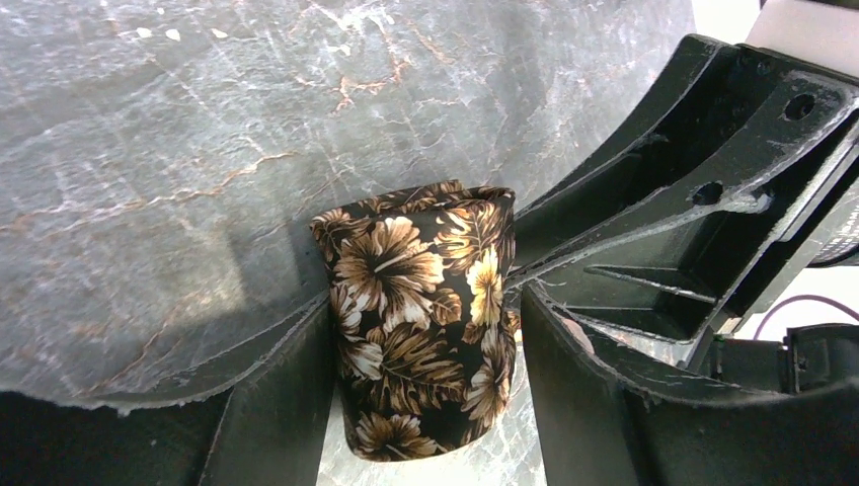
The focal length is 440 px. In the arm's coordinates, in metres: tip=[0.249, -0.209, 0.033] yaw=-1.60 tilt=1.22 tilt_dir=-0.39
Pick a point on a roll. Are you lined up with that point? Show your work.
Roll: at (420, 304)
Where the gripper would land if lowered straight down: (382, 302)
Offset right in the image ≈ -0.025 m, ignoring height (the point only appears right of the landing spot because of the viewpoint)
Offset up in the image ≈ -0.004 m
Image right, in the arm's axes = (cos(yaw), sin(yaw)) = (cos(-1.60), sin(-1.60)) = (-0.029, -1.000)
Image up, in the arm's axes = (-sin(yaw), cos(yaw)) = (1.000, -0.029)
Move = offset right × image right + offset up × image up = -0.025 × (-0.029, -1.000) + (-0.004) × (1.000, -0.029) = (-0.003, 0.025) m
New position = tip + move = (0.249, -0.209) + (-0.003, 0.025) = (0.246, -0.184) m
Length of the move = √((-0.003)² + 0.025²) = 0.025 m
Lined up (within 0.02 m)? 0.025 ≥ 0.02, so no
